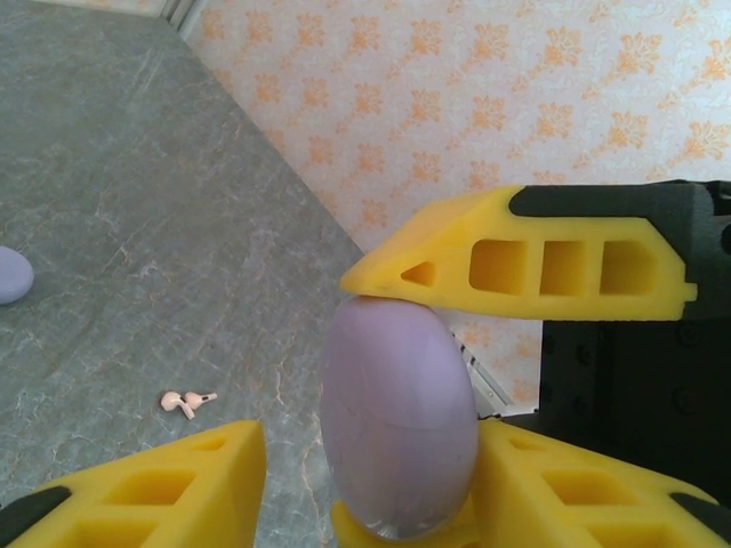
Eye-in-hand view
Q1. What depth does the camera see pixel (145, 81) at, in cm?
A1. 61.5 cm

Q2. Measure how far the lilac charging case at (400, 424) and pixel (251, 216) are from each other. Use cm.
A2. 57.2 cm

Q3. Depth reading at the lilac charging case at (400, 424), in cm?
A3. 7.3 cm

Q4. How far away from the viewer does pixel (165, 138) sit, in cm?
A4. 57.9 cm

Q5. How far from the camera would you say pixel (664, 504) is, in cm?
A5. 5.9 cm

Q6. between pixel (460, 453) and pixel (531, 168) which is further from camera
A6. pixel (531, 168)

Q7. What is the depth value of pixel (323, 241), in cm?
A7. 70.2 cm

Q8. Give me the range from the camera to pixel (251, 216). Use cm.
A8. 61.4 cm

